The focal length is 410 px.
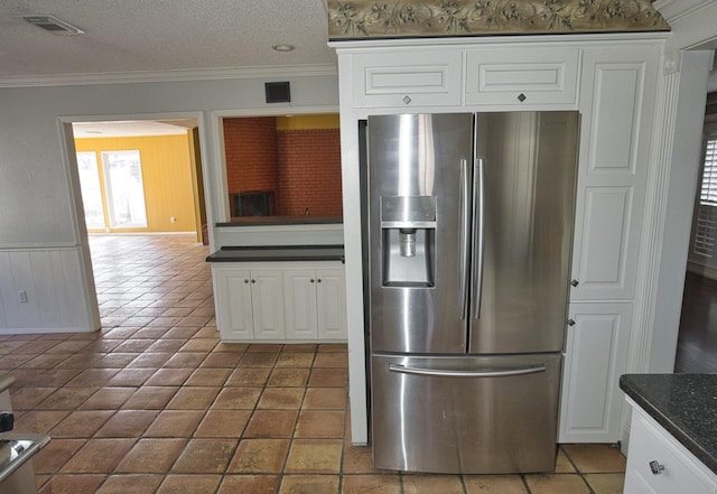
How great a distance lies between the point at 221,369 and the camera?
3.29 m

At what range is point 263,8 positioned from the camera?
7.30 ft

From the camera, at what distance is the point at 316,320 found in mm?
3670

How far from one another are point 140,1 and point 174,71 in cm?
154

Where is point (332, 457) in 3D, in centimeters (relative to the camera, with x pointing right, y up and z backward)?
(-14, -114, -225)

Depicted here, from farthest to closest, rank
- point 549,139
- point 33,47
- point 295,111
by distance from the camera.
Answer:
1. point 295,111
2. point 33,47
3. point 549,139

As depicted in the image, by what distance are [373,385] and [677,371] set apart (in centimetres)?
242

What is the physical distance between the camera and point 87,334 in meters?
4.07

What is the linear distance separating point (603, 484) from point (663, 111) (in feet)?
5.86

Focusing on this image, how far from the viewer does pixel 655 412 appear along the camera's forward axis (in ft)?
3.48

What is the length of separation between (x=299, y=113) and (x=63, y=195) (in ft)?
7.70

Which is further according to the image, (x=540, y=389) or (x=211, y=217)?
(x=211, y=217)

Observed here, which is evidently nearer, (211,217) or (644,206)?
(644,206)

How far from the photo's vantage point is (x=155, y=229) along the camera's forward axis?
10.1m

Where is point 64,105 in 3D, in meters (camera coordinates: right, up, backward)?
(-2.64, 1.27, -3.72)

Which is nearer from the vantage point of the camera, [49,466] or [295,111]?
[49,466]

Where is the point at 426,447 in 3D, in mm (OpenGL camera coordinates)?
(337, -998, -2061)

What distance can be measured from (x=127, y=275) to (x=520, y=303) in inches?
247

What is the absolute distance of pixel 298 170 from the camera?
23.2 ft

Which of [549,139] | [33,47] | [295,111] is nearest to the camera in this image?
[549,139]

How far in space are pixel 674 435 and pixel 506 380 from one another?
3.28 ft

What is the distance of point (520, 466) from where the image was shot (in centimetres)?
207

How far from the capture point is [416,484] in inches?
81.0
